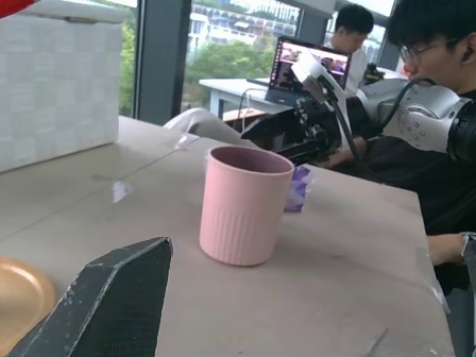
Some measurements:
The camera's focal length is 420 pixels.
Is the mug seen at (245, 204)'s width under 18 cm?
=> Yes
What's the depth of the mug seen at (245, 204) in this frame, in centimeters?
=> About 37.5 cm
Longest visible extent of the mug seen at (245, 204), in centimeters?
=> About 11.7 cm
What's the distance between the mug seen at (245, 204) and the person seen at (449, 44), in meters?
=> About 0.696 m
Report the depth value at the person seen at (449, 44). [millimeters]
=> About 846 mm
